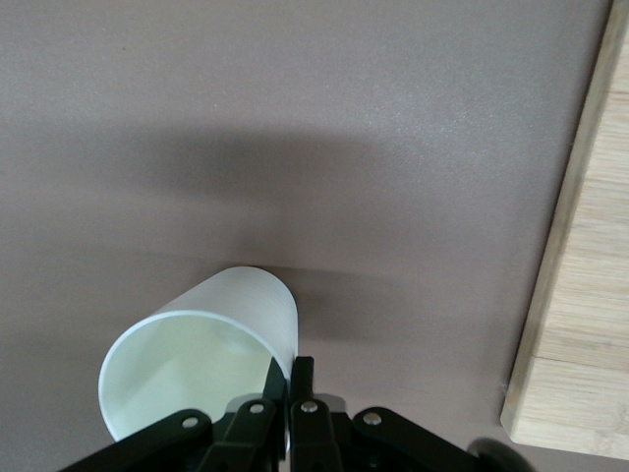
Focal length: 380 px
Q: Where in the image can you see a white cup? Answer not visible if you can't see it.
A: (221, 345)
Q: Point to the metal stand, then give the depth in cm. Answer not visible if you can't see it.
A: not visible
